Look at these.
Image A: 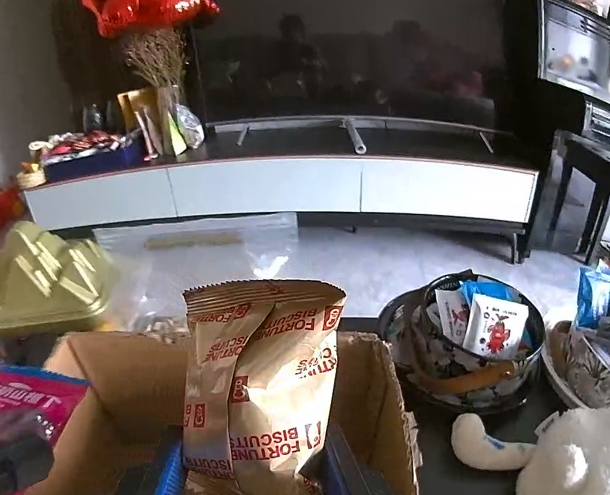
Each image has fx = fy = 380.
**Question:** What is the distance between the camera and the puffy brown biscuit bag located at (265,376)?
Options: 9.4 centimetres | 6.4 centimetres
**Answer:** 9.4 centimetres

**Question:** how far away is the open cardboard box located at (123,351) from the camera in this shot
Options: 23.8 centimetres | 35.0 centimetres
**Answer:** 23.8 centimetres

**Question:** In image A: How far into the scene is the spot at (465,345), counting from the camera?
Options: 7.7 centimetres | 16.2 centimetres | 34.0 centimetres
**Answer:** 34.0 centimetres

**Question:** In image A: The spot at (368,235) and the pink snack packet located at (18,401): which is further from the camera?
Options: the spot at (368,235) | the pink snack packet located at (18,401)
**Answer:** the spot at (368,235)

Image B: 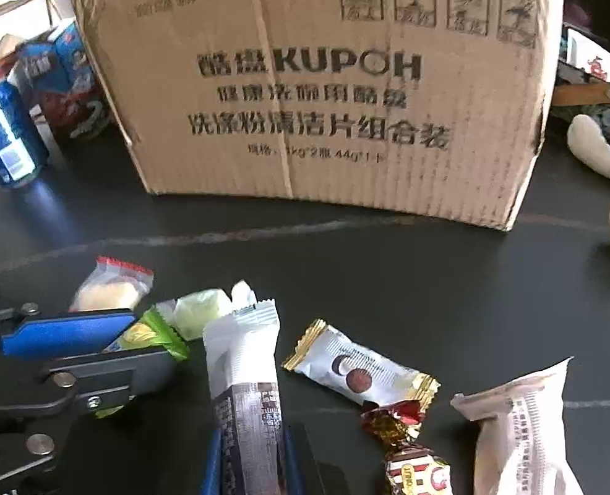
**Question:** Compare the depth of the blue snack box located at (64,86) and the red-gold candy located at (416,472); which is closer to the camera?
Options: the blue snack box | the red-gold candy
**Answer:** the red-gold candy

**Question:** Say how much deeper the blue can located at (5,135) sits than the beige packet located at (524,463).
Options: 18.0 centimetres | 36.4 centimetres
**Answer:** 18.0 centimetres

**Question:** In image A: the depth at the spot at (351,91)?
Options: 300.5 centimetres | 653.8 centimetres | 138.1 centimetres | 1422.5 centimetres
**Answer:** 138.1 centimetres

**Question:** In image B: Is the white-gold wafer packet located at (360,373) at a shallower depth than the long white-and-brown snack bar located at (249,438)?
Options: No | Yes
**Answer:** No

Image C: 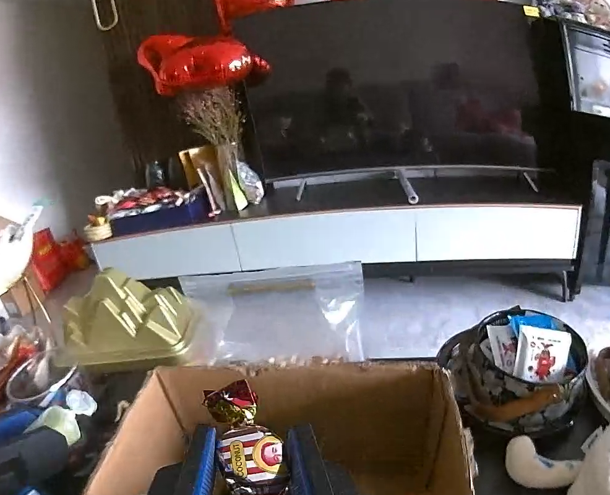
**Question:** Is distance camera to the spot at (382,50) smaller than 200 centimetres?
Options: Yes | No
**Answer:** Yes

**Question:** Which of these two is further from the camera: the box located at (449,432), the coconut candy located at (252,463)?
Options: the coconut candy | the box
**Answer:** the box

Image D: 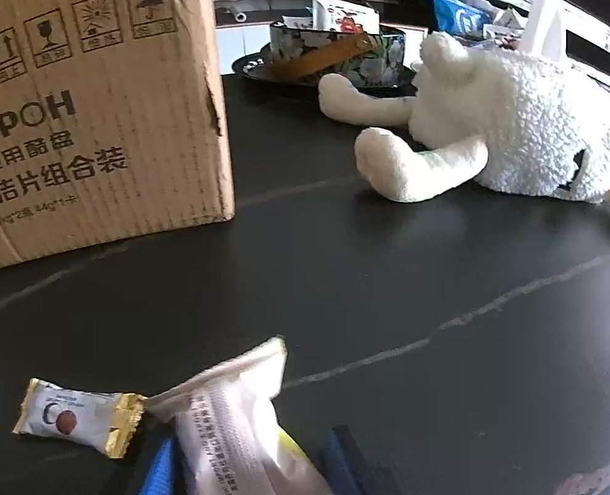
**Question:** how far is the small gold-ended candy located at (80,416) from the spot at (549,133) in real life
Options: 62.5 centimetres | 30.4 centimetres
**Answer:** 30.4 centimetres

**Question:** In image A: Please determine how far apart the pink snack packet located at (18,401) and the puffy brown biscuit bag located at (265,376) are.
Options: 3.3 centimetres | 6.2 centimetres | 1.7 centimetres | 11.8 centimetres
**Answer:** 11.8 centimetres

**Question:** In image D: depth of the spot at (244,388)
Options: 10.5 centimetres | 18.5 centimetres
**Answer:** 10.5 centimetres

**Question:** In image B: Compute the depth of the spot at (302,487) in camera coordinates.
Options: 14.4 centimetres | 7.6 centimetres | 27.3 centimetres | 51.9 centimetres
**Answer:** 7.6 centimetres

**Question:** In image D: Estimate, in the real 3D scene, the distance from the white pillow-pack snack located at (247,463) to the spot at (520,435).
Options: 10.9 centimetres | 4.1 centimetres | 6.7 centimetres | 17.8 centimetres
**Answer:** 10.9 centimetres

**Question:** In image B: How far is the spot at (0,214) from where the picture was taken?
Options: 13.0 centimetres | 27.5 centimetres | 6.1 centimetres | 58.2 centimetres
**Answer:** 27.5 centimetres

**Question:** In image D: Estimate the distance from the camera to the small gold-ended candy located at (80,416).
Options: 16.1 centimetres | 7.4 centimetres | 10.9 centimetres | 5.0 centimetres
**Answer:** 10.9 centimetres

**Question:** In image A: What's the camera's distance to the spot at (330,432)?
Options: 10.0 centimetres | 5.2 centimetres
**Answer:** 10.0 centimetres

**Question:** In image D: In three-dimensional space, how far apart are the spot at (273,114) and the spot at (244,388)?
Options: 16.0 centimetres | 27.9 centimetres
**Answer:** 27.9 centimetres

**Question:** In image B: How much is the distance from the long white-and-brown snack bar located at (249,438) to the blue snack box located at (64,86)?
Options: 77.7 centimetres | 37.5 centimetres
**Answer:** 37.5 centimetres

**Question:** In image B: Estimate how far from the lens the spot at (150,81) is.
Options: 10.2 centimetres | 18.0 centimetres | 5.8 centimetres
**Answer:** 18.0 centimetres

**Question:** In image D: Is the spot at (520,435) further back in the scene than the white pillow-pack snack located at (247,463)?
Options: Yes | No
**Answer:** Yes

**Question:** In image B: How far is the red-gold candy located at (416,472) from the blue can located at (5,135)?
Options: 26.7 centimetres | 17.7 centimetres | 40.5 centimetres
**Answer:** 40.5 centimetres

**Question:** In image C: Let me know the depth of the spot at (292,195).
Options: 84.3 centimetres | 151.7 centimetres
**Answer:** 151.7 centimetres

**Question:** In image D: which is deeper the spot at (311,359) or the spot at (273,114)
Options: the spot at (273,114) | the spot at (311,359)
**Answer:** the spot at (273,114)

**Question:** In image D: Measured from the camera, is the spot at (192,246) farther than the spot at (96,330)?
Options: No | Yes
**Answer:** Yes

